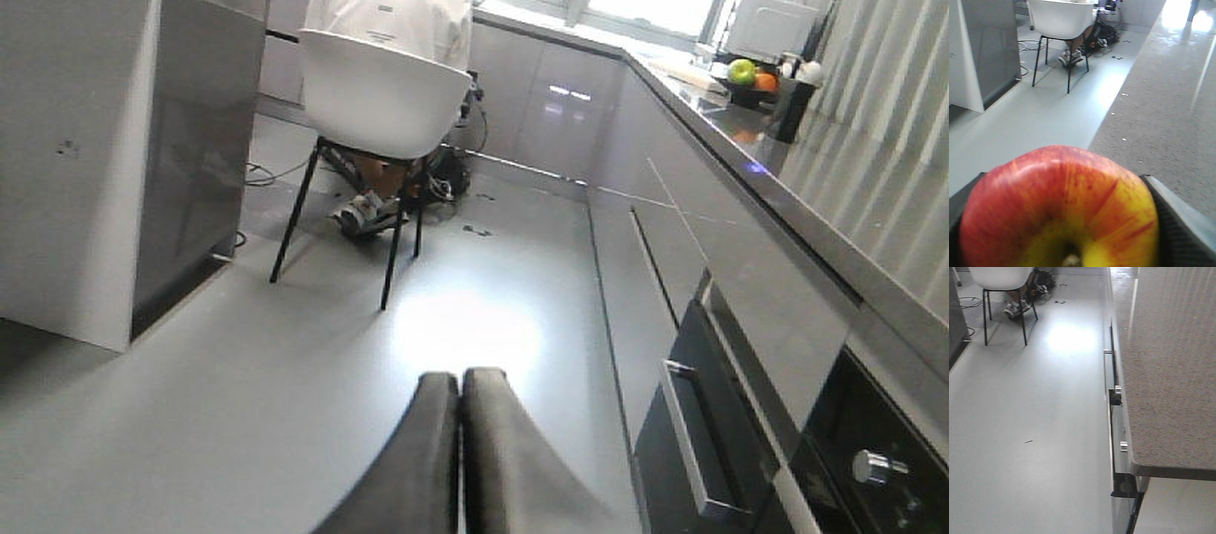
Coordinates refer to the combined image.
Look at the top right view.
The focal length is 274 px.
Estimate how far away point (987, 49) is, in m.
2.109
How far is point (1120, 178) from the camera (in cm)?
9.1
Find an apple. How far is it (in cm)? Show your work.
Location: (1057, 206)
Edge pixels: (965, 205), (1154, 205)
Size in pixels = 1154 - 965 = 189 px
Actual size ≈ 6.2 cm
Distance from the camera = focal length * actual size / size in pixels = 274 * 6.2 / 189 = 9.0 cm
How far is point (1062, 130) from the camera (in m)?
2.090
